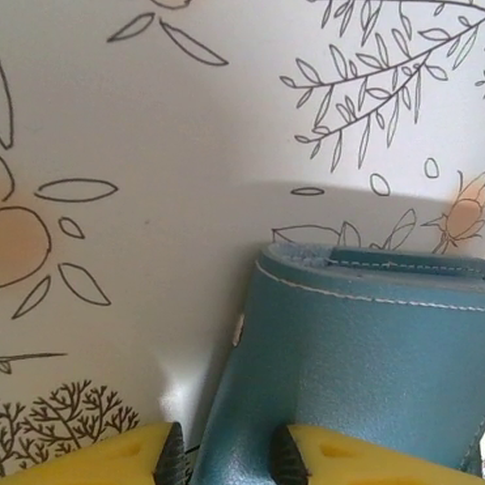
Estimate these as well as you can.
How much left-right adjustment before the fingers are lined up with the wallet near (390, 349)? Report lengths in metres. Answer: 0.028 m to the right
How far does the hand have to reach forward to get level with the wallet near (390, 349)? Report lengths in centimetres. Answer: 0.7 cm
